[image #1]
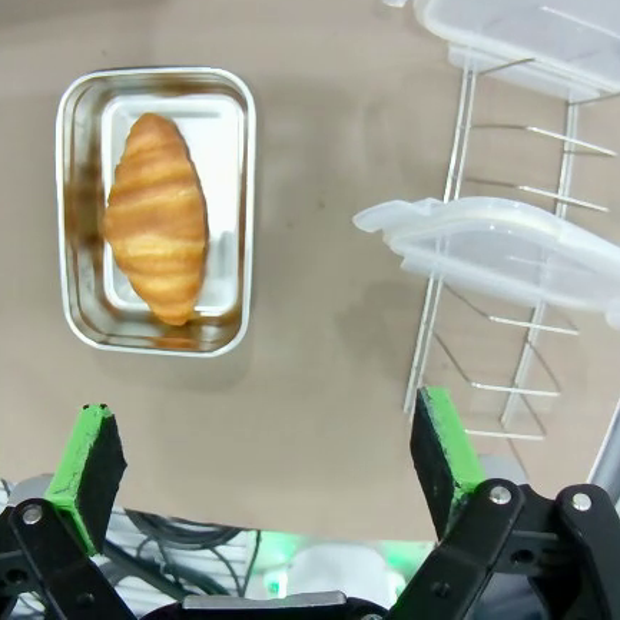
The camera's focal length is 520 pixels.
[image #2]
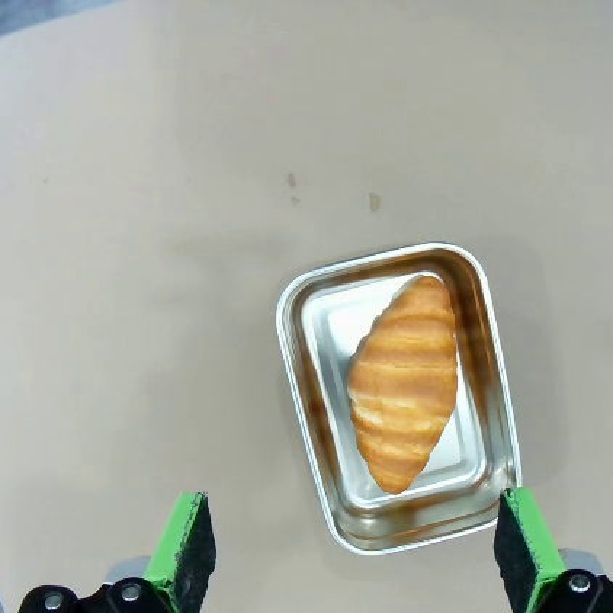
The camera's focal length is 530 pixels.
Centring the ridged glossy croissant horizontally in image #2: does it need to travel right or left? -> left
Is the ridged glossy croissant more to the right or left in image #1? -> left
